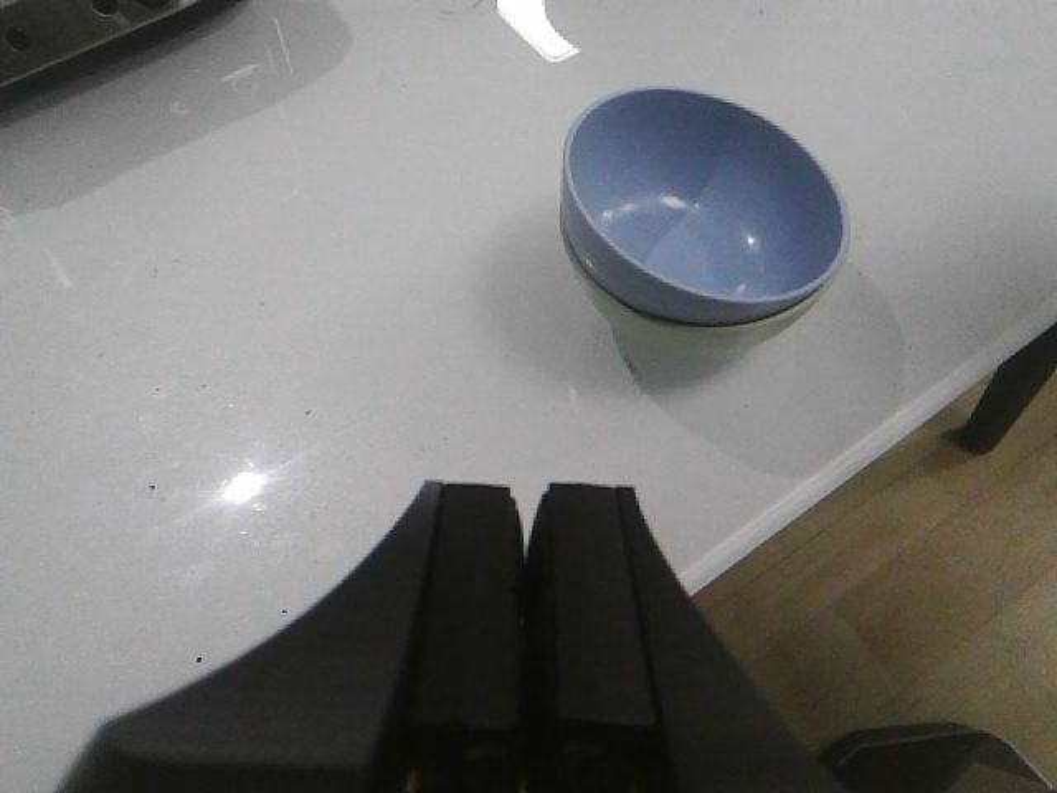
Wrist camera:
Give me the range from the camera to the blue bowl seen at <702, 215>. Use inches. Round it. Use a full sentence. From where the picture was taken, the blue bowl seen at <702, 215> is about 17 inches away.
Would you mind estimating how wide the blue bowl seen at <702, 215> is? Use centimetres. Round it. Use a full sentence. The physical width of the blue bowl seen at <702, 215> comes out to 13 centimetres.
